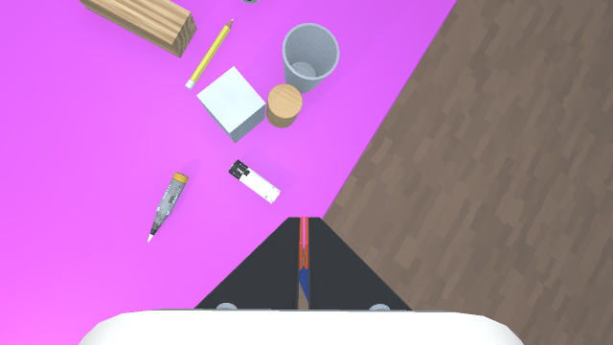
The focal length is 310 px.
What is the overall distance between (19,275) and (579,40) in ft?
6.428

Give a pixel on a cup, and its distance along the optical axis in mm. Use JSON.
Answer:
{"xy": [308, 56], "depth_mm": 417}

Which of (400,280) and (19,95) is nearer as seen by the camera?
(19,95)

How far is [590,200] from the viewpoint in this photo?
133.9 centimetres

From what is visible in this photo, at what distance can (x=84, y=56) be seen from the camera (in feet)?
1.299

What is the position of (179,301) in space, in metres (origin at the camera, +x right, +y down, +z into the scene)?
(-0.162, 0.164, 0.400)

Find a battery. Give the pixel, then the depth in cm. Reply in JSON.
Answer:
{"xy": [254, 181], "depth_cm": 40.0}

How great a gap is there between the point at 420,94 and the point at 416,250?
61.2cm

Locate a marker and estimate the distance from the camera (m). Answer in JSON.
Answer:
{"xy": [169, 201], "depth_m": 0.387}

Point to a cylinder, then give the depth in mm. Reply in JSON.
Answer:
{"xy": [283, 105], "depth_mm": 367}

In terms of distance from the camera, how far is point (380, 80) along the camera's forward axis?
0.455m

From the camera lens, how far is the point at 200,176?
0.410 m

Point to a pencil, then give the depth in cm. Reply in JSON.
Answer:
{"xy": [209, 56], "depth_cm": 41.1}

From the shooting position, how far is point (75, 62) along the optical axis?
1.292 ft

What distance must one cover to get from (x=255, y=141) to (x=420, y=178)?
957mm

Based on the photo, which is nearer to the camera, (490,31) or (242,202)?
(242,202)

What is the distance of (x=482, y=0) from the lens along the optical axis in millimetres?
1304

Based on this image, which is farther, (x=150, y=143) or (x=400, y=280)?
(x=400, y=280)

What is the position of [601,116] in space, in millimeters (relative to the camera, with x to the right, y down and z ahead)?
(1285, -245, 1367)

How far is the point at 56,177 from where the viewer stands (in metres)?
0.385

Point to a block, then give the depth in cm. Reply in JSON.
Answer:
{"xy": [233, 104], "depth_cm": 34.0}

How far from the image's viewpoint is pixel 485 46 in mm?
1296

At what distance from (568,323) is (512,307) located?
10.57 inches
